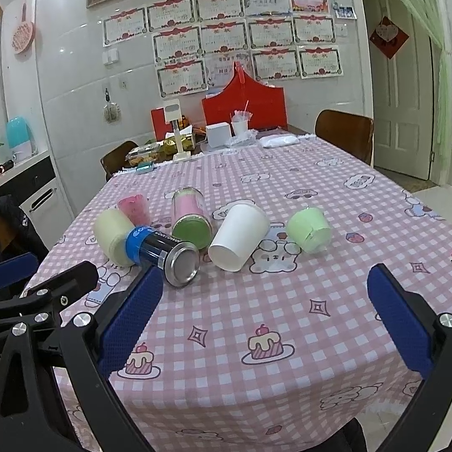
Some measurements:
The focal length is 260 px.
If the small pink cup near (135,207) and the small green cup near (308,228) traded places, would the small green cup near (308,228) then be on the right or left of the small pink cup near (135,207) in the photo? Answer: left
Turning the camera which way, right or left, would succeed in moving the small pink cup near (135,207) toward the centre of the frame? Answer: left
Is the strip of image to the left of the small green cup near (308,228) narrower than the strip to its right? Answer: no
